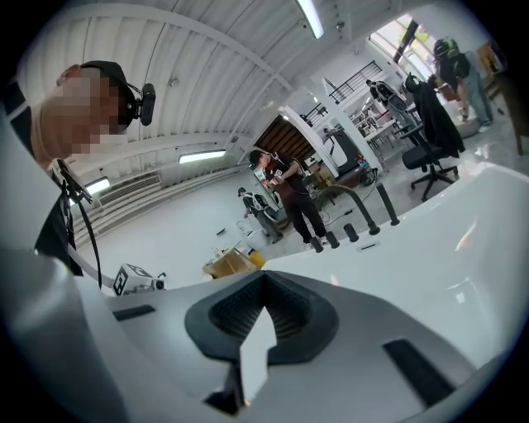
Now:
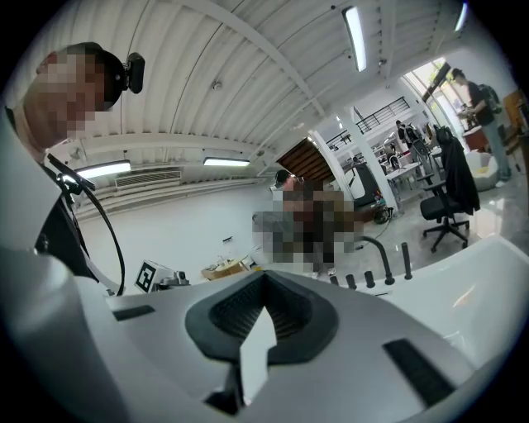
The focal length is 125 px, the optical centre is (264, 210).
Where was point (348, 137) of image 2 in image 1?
[324, 109]
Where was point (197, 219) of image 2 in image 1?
[187, 219]
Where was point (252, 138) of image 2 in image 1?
[223, 126]
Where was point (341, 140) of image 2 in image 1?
[318, 114]
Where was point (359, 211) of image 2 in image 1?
[344, 178]
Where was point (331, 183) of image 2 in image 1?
[312, 156]
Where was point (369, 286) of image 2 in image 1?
[352, 240]
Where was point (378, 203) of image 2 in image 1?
[361, 166]
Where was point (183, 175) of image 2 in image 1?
[163, 178]
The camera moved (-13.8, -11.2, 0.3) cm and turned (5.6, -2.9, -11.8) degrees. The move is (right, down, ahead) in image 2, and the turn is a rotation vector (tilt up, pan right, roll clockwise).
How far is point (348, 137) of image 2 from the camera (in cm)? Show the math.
In image 1: (324, 109)
Lens distortion: too large to triangulate
Depth ≈ 597.6 cm
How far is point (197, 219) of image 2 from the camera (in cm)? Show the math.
In image 1: (187, 219)
Lens distortion: too large to triangulate
Depth ≈ 290.8 cm
